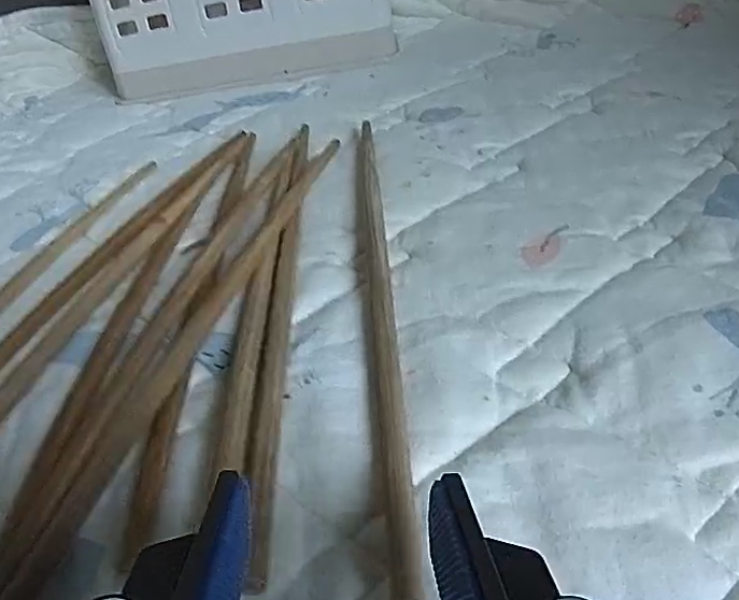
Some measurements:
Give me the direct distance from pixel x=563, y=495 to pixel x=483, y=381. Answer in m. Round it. Straight line: 0.04 m.
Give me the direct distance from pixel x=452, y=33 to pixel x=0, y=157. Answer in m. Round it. Straight line: 0.31 m.
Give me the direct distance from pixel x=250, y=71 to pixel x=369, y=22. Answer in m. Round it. Straight line: 0.08 m.
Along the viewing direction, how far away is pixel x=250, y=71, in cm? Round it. Somewhere near 40 cm.
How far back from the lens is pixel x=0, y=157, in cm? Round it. 38 cm from the camera.
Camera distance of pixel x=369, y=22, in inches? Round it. 15 in.
